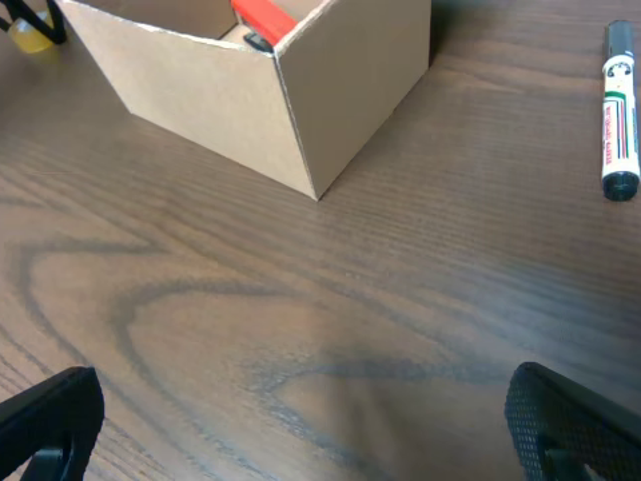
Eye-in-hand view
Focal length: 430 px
Depth reading at the spot at column 31, row 229? Roughly is fine. Use a full sentence. Answer: The estimated depth of the spot at column 31, row 229 from the camera is 288 mm.
Please estimate how far the spot at column 432, row 433 lies from the spot at column 11, row 405. Roughly is fine. Use a full sentence. Answer: The estimated distance from the spot at column 11, row 405 to the spot at column 432, row 433 is 155 mm.
Say whether the spot at column 11, row 405 sits closer to the lens than the spot at column 84, row 201 does. Answer: Yes
Which is farther from the spot the photo was taken from, the spot at column 473, row 460 or the spot at column 397, row 42? Use a full sentence. Answer: Checking the spot at column 473, row 460 against the spot at column 397, row 42, the farther from the camera turns out to be the spot at column 397, row 42.
